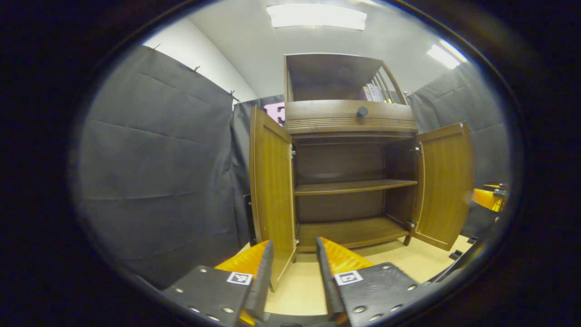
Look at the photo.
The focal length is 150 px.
Input: From this vantage point, how far off is point [308, 98]? Tell me briefly.
Output: 76.9 cm.
